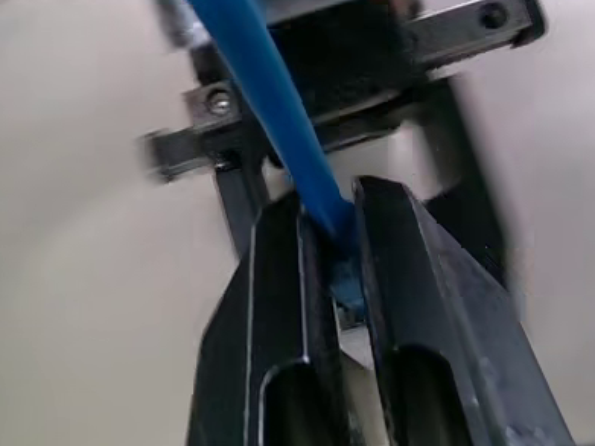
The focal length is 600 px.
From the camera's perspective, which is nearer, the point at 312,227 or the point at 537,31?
the point at 312,227

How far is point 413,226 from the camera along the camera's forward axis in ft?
0.256

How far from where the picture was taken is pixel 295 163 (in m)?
0.073

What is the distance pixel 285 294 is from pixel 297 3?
39 mm

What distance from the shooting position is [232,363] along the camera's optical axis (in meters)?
0.067

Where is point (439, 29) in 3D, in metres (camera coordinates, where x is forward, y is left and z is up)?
(0.119, -0.029, 0.039)

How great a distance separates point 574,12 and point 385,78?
0.096 meters

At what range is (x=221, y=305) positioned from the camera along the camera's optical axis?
0.074 m

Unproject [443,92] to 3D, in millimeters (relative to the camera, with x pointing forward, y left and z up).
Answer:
(122, -30, 27)

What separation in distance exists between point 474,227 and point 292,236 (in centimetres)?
5.4

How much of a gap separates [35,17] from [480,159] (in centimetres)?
15.6

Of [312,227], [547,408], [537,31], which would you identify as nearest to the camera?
[547,408]

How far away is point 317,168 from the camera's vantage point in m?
0.074

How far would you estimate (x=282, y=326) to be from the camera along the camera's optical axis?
0.069 meters

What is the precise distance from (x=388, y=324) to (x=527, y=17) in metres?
0.086

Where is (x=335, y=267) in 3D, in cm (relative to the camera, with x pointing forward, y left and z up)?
(9.0, -0.6, -0.6)

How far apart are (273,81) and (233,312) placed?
0.090ft

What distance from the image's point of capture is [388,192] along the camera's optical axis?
0.287 feet

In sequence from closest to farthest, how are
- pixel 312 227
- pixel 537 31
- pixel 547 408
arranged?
pixel 547 408 → pixel 312 227 → pixel 537 31

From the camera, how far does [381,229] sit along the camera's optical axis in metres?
0.078

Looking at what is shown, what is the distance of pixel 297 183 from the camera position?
0.077m

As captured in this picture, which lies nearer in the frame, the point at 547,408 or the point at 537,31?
the point at 547,408
